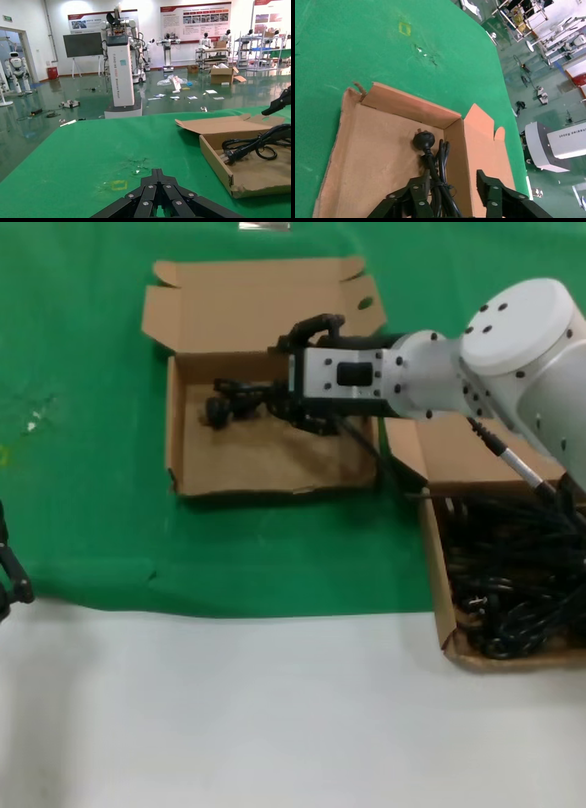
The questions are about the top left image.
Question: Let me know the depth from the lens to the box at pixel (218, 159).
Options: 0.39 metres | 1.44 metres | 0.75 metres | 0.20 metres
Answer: 0.39 metres

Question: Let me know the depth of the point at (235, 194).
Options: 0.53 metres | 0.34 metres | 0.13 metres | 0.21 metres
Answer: 0.34 metres

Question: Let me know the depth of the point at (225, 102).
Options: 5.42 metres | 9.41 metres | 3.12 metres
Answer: 3.12 metres

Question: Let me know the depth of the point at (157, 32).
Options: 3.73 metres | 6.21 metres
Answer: 6.21 metres

